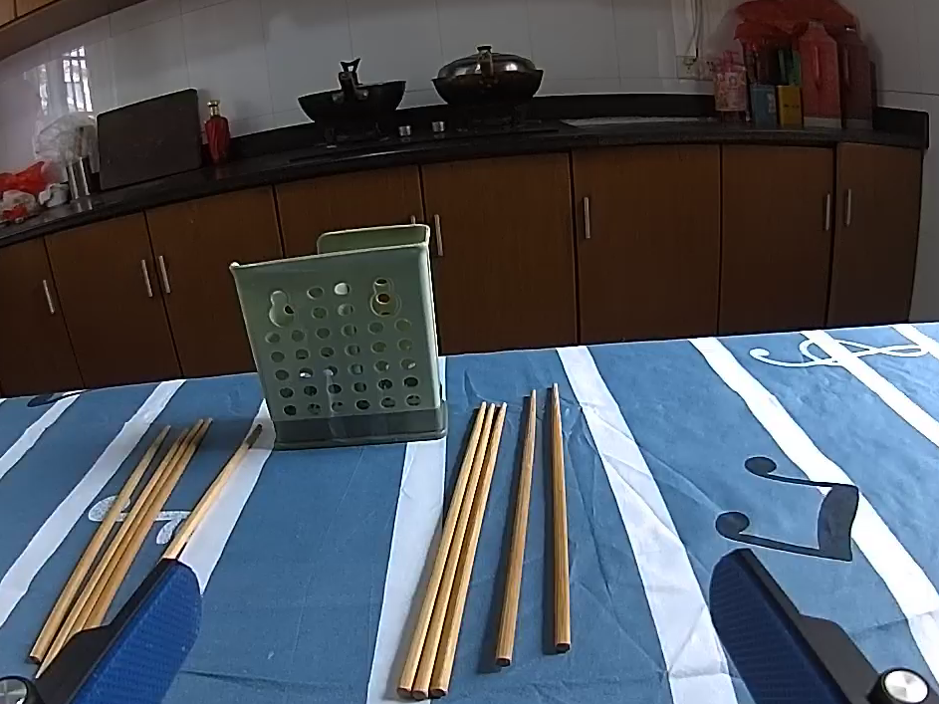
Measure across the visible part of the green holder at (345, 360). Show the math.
Real span ≈ 12.7 cm
Edge pixels: (250, 350), (436, 331)
Span in pixels = √((436 - 250)² + (350 - 331)²) = 187 px
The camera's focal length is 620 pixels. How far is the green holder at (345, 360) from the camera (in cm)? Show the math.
Depth = focal length × real span / span in pixels = 620 × 12.7 / 187 = 42.1 cm
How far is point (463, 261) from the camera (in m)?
1.52
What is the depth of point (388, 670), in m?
0.25
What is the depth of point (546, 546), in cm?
31.6
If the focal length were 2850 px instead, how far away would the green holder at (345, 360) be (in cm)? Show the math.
Depth = focal length × real span / span in pixels = 2850 × 12.7 / 187 = 193.6 cm
